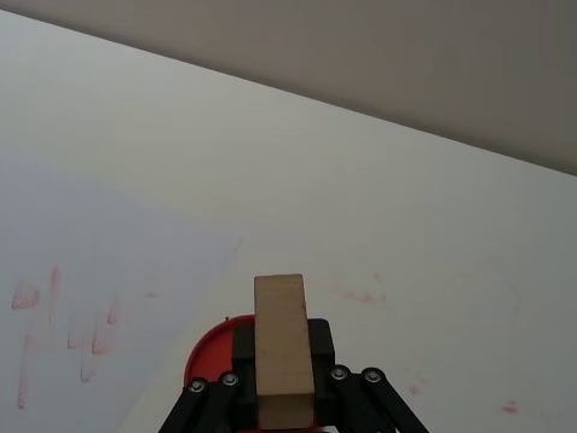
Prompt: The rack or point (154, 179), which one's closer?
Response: Rack not found

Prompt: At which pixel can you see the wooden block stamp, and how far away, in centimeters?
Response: (282, 346), 15.1 cm

